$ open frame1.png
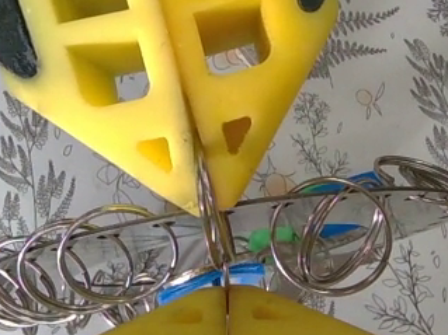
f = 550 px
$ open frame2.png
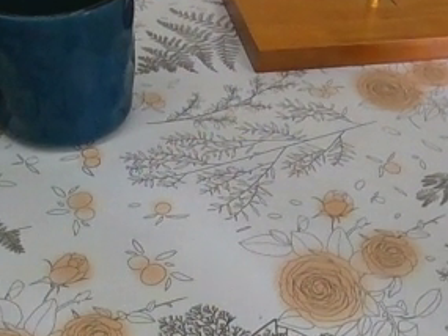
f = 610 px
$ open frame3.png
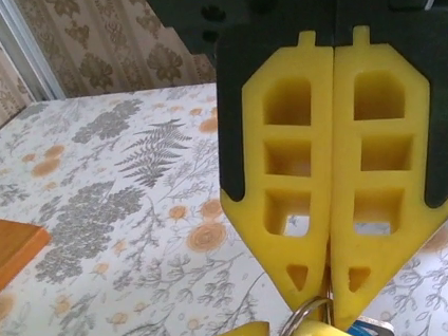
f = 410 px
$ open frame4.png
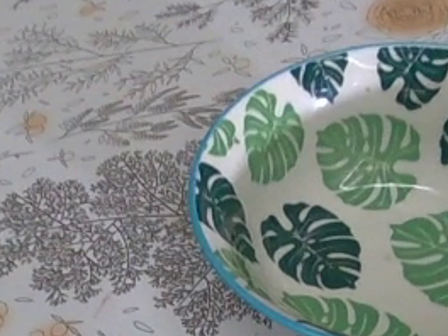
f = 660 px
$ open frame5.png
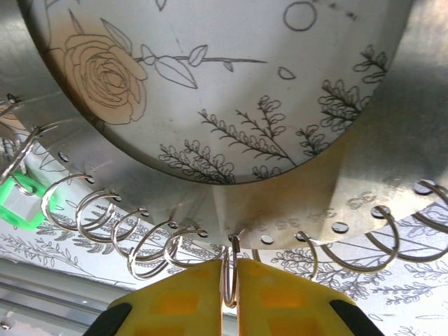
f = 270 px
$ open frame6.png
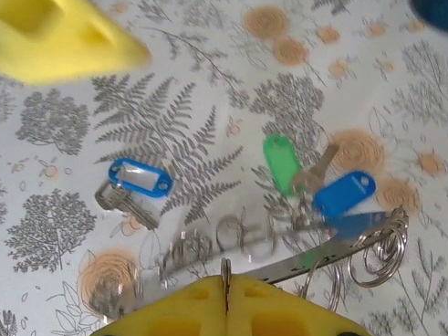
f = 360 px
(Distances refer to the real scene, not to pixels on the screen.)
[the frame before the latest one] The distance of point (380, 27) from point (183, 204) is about 72 mm.
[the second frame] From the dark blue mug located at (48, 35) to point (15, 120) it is 64 mm.
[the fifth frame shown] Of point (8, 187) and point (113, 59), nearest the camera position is point (113, 59).
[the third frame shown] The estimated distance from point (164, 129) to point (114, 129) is 89 mm.
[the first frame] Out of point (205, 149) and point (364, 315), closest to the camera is point (205, 149).
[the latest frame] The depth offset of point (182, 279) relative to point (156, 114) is -53 mm.
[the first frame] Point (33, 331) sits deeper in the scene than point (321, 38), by 145 mm.
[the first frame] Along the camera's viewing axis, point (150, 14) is 76 mm out.
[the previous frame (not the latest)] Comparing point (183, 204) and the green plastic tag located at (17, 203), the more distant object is the green plastic tag located at (17, 203).
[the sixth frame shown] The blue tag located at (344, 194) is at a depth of 246 mm.
